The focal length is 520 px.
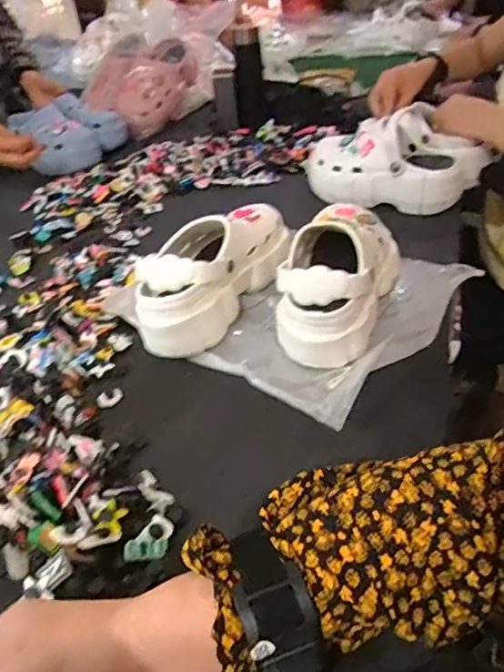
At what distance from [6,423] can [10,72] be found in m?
1.037

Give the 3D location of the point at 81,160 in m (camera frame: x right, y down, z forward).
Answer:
(-0.367, -0.376, 1.115)

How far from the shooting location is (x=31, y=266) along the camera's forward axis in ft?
2.589

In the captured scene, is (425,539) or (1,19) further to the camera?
(1,19)

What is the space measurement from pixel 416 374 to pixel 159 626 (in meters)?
0.513

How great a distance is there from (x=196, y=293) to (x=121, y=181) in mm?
535

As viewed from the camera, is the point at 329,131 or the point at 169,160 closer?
the point at 169,160

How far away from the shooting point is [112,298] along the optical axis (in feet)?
2.171

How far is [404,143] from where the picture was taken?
841 mm

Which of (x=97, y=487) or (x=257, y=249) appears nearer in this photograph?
(x=97, y=487)

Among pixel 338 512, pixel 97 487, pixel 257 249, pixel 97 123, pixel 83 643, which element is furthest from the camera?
pixel 97 123

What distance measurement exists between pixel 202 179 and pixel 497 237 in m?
0.550

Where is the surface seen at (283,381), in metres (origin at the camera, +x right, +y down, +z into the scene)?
(0.031, 0.046, 0.515)

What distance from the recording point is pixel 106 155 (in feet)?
3.935

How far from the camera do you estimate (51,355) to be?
23.16 inches

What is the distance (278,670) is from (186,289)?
14.58 inches

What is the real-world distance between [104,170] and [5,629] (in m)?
0.922

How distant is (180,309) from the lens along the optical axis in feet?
1.785

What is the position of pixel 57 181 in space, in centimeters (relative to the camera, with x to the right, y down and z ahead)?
(-38.9, -30.9, 103.8)

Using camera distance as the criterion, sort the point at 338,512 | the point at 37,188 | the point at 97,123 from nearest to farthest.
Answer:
the point at 338,512 < the point at 37,188 < the point at 97,123

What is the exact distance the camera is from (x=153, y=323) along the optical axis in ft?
1.822

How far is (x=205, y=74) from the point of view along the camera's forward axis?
4.828ft

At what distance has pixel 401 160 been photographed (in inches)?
30.64
